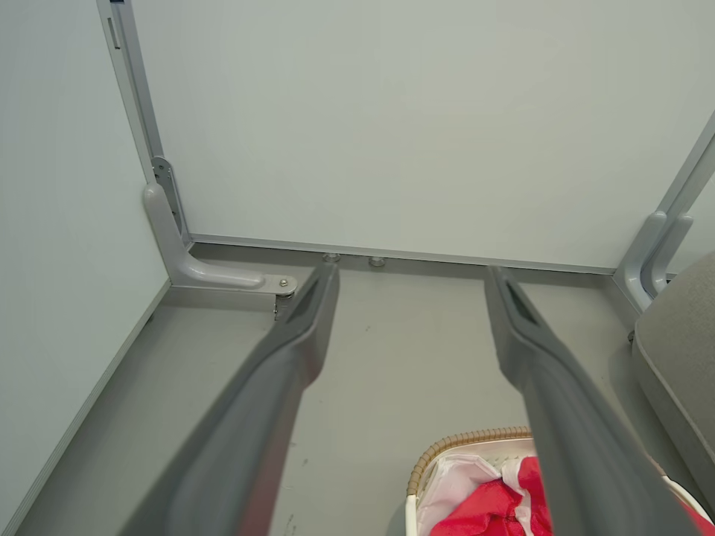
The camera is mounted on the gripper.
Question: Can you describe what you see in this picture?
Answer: Your open grey gripper fingers reach over a plain grey floor enclosed by white partition panels, with a basket of red and white fabric below and a grey rounded object at the right.

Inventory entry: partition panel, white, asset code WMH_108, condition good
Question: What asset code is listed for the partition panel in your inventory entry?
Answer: The asset code listed is WMH_108.

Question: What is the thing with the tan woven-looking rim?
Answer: It's a basket or bin.

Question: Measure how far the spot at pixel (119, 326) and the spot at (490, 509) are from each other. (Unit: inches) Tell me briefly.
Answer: I'd say 22.2 inches.

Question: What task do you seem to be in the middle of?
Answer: It isn't clear, but your open gripper is near a basket with fabric in it, so you may be handling laundry.

